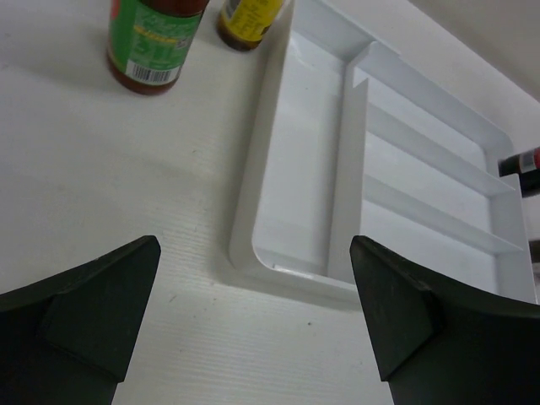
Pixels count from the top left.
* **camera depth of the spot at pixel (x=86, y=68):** 0.235 meters
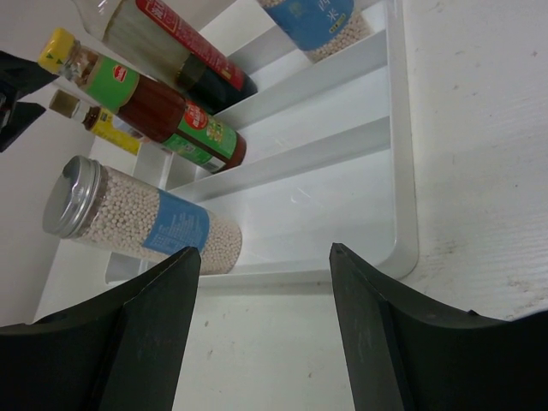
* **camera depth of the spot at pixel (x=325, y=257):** 0.255 meters
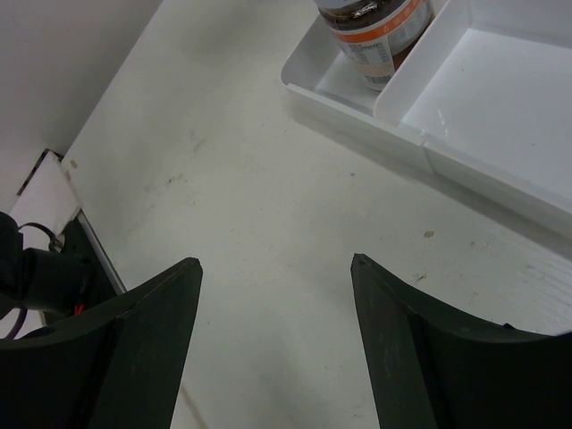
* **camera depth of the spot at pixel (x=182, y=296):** 0.122 meters
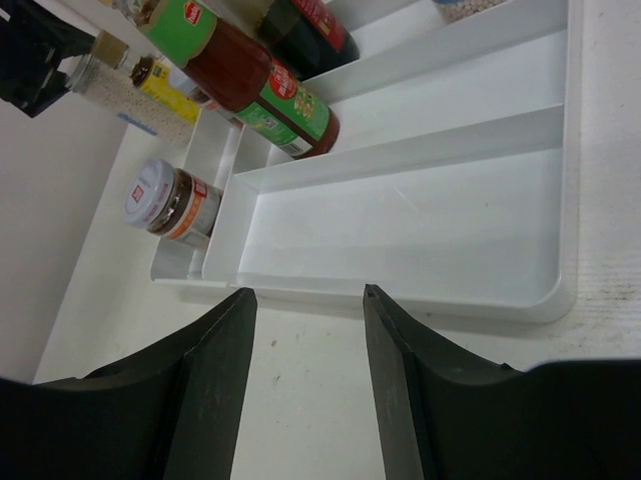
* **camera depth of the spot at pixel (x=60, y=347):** 0.594 meters
